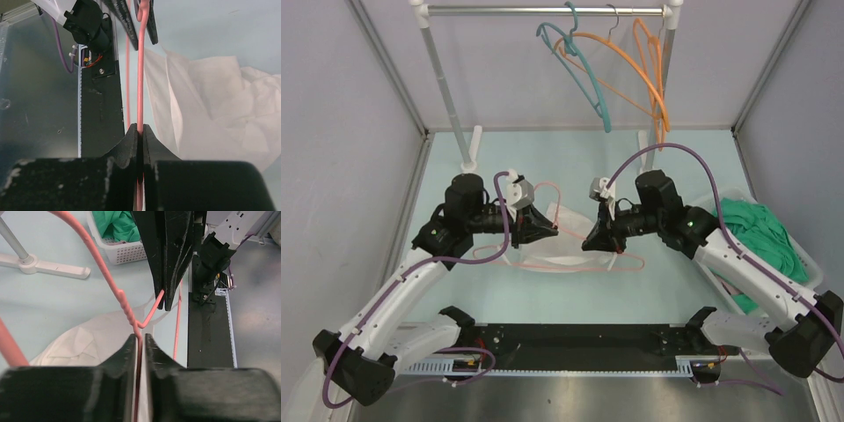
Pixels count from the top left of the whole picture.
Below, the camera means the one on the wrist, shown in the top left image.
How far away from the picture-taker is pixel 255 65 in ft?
1.204

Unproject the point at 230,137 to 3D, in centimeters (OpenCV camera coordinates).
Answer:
(17.6, 6.2, 34.1)

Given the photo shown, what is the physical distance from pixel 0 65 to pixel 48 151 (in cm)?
41.9

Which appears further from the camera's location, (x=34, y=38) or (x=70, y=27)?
(x=34, y=38)

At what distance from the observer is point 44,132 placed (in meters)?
0.480

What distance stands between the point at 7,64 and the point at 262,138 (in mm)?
810

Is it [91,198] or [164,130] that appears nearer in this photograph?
[91,198]

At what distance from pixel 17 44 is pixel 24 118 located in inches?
12.20

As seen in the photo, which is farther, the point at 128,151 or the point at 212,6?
the point at 212,6

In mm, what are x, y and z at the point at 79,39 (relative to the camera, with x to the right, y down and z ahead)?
(-154, -165, 418)

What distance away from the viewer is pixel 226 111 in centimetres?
35.8

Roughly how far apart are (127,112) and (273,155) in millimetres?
310

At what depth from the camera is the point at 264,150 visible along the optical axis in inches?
12.51

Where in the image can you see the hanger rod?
[140, 87]

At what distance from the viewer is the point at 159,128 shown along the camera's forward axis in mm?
390

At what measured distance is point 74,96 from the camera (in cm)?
48.5

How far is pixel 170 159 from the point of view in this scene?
0.076 meters

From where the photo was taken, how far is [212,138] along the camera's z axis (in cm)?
35.1
